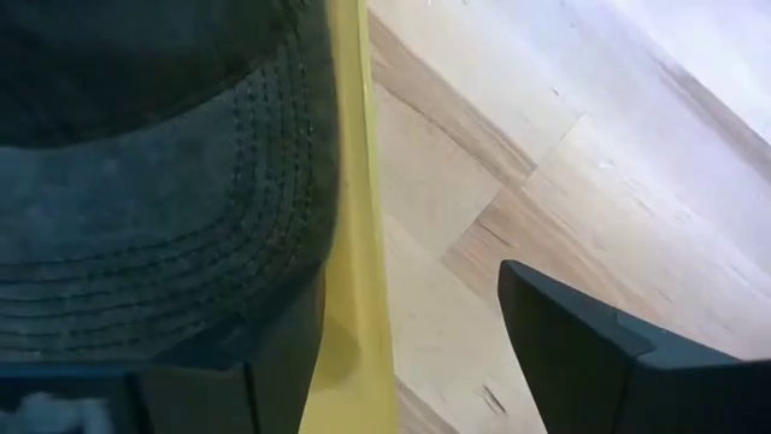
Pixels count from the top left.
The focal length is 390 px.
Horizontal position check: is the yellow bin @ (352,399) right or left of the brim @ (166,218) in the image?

right

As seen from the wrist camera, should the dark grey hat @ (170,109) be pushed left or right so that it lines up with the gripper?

right

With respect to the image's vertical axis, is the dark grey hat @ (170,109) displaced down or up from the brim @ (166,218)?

up

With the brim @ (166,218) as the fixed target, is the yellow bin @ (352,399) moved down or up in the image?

up

